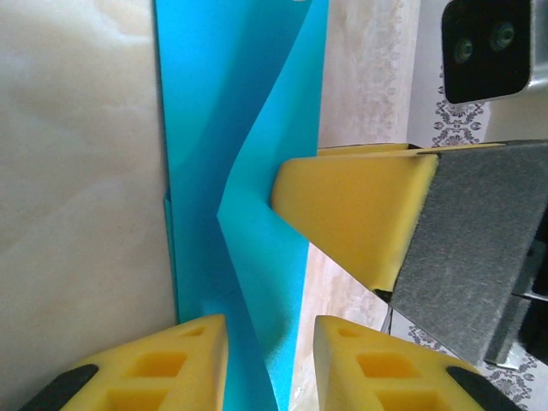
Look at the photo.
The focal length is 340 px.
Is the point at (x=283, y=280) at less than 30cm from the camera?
yes
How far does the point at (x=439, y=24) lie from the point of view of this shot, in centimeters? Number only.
53.9
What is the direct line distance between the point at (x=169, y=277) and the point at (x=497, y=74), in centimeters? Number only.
13.6
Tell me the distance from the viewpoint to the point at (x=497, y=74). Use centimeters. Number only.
12.5
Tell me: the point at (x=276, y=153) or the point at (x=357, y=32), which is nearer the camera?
point at (x=276, y=153)
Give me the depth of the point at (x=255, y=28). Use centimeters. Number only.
9.7
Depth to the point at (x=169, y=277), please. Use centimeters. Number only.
8.9
